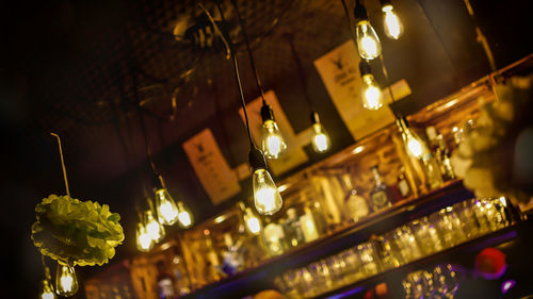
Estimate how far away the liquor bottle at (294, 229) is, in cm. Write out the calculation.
Endpoints: (288, 208), (297, 246)
Physical size ≈ 38.1 cm
Apparent size = √((297 - 288)² + (246 - 208)²) = 39 px
Focal length ≈ 420 px
Distance from the camera = focal length × physical size / apparent size = 420 × 38.1 / 39 = 410.3 cm
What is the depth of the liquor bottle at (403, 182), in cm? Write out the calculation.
Endpoints: (398, 168), (409, 196)
Physical size ≈ 25.7 cm
Apparent size = √((409 - 398)² + (196 - 168)²) = 30 px
Distance from the camera = focal length × physical size / apparent size = 420 × 25.7 / 30 = 359.8 cm
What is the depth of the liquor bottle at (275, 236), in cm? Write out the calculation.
Endpoints: (269, 218), (272, 255)
Physical size ≈ 35.6 cm
Apparent size = √((272 - 269)² + (255 - 218)²) = 37 px
Distance from the camera = focal length × physical size / apparent size = 420 × 35.6 / 37 = 404.1 cm
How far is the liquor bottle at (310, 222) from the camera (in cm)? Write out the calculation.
Endpoints: (304, 206), (315, 239)
Physical size ≈ 33.4 cm
Apparent size = √((315 - 304)² + (239 - 206)²) = 35 px
Distance from the camera = focal length × physical size / apparent size = 420 × 33.4 / 35 = 400.8 cm
